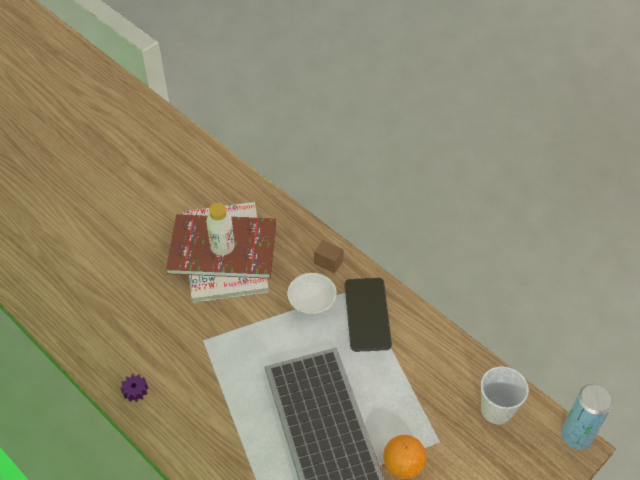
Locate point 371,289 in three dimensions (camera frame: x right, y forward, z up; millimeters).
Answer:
(94, 1672, -90)

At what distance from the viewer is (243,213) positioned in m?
1.770

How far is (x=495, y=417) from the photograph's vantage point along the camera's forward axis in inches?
58.82

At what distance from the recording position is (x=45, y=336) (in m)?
1.620

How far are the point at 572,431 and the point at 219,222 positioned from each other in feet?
2.268

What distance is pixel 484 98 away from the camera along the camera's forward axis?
131.02 inches

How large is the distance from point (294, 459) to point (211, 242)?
1.422 feet

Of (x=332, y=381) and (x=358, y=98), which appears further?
(x=358, y=98)

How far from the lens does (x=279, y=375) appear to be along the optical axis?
5.113 ft

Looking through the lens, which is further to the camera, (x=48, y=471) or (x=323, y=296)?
(x=48, y=471)

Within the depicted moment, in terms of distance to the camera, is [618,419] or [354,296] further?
[618,419]

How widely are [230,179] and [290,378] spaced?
0.478 meters

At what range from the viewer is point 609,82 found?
3.380m

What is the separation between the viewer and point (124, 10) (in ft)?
11.875

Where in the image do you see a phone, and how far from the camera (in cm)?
(367,315), 163.8 cm

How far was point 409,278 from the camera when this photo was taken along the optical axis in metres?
2.848

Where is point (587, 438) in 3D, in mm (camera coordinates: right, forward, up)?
(425, 1456, -316)

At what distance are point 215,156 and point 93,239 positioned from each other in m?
0.306

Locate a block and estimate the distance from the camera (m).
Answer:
(328, 256), 1.680 m
